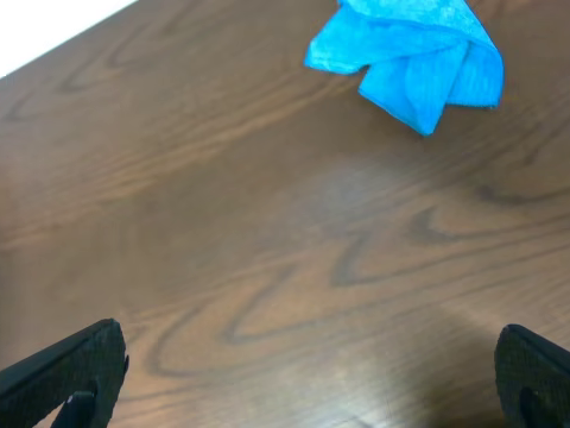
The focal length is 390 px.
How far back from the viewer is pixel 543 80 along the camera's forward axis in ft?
1.27

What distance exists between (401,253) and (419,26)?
0.26m

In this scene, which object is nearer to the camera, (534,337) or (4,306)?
(534,337)

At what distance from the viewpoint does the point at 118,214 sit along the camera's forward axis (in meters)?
0.52

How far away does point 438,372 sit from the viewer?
343 millimetres

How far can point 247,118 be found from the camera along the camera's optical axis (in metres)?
0.50

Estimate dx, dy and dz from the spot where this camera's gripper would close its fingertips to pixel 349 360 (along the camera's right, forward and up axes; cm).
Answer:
(5.8, 27.7, -10.8)

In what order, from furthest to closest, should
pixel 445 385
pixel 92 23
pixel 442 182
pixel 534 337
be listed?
pixel 92 23 → pixel 442 182 → pixel 445 385 → pixel 534 337

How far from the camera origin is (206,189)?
48.6cm

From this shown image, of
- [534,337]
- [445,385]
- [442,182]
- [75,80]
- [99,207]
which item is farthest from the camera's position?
[75,80]

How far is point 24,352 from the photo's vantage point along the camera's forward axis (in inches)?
19.88

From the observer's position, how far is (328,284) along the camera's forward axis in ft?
1.31

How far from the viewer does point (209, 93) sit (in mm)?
532

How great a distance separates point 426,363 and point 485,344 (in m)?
0.06

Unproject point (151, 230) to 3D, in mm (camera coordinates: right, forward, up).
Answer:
(-167, 495, -20)

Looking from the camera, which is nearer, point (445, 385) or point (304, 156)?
point (445, 385)

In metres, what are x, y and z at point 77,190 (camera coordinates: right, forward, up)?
(-0.291, 0.557, 0.033)

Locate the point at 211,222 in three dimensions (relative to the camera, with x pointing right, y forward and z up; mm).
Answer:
(-87, 469, -11)

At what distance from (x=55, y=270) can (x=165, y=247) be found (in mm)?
170

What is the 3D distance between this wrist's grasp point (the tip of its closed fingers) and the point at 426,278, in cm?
30.7

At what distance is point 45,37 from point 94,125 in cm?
25.8

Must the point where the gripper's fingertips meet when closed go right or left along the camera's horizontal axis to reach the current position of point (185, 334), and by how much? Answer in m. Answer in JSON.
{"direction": "left", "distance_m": 0.115}

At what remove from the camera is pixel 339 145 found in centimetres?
44.4

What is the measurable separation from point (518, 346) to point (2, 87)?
2.792 ft

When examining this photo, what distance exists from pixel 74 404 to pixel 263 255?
0.35m

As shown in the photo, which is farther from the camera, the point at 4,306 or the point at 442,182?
the point at 4,306

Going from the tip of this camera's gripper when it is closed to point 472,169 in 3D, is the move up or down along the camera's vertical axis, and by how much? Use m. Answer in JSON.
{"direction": "up", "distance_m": 0.080}
